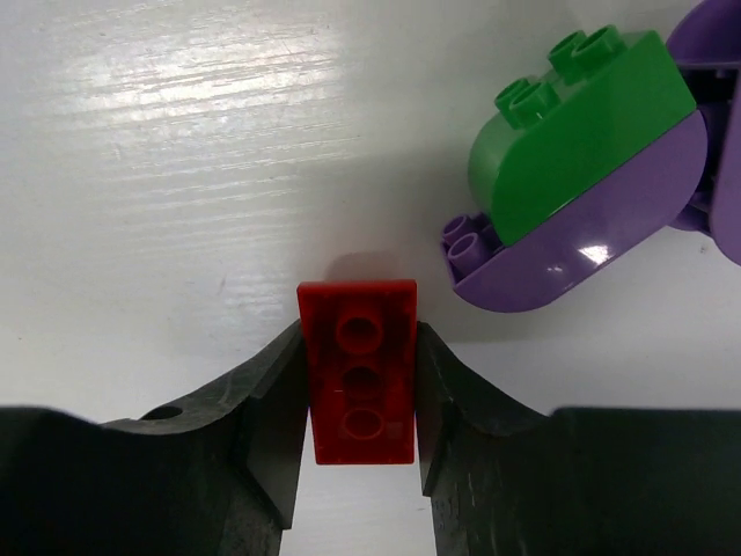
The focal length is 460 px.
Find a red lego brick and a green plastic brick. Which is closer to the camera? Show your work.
Red lego brick: at (359, 324), depth ≈ 12.8 cm
Green plastic brick: at (567, 126), depth ≈ 9.4 cm
Compare the depths: 9.4 < 12.8
Answer: green plastic brick
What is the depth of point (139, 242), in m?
0.14
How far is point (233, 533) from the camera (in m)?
0.07
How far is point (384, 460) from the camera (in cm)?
14.2
